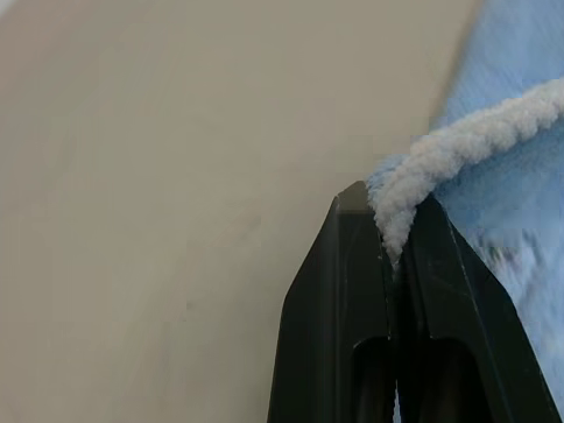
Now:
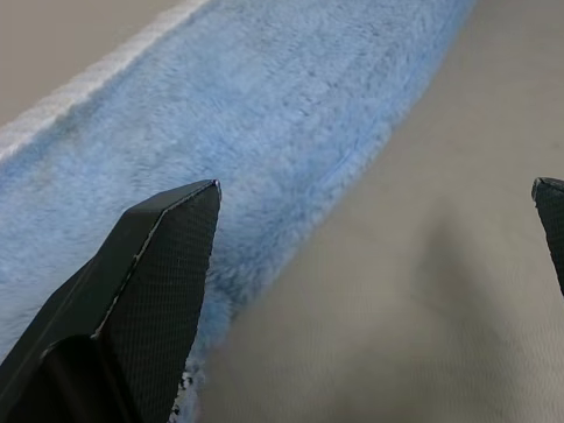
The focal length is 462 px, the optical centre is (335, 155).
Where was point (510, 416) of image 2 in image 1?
out of view
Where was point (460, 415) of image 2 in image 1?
out of view
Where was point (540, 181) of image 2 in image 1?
on the gripper
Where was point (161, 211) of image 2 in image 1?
on the gripper
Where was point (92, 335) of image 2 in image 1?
on the gripper
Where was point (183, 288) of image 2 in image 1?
on the gripper
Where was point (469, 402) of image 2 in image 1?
out of view
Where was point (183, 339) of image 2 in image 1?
on the gripper
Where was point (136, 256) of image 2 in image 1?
on the gripper
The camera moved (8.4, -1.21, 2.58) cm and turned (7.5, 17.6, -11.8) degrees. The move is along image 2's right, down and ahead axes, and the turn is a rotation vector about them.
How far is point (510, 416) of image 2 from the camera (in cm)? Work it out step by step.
In image 1: out of view, so can't triangulate
Depth by eye ≈ 10.7 cm
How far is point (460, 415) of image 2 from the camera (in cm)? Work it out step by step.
In image 1: out of view, so can't triangulate
Depth by eye ≈ 10.8 cm
